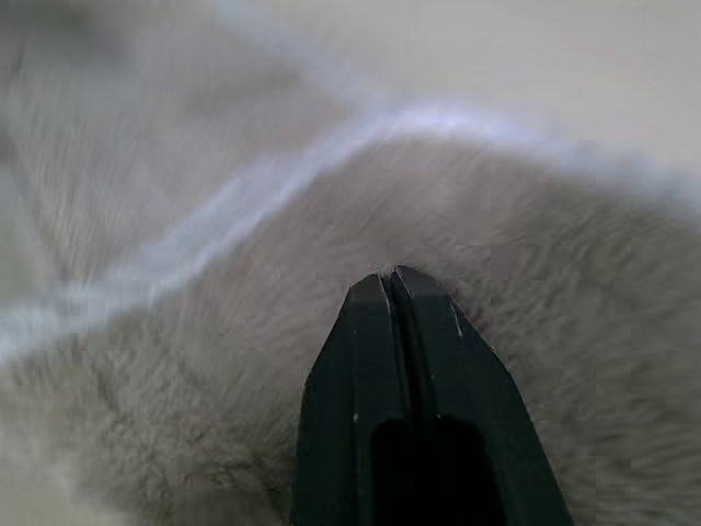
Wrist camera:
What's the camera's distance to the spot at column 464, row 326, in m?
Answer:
Approximately 0.070 metres.
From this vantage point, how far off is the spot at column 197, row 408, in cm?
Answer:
Its depth is about 8.2 centimetres.
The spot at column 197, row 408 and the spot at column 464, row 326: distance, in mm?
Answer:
Roughly 52 millimetres in a straight line.
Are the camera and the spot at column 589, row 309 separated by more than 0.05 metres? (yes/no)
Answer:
yes
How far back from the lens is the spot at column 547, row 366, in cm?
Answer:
Roughly 8.0 centimetres from the viewpoint.
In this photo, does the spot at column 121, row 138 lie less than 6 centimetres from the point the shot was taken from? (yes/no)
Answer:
no
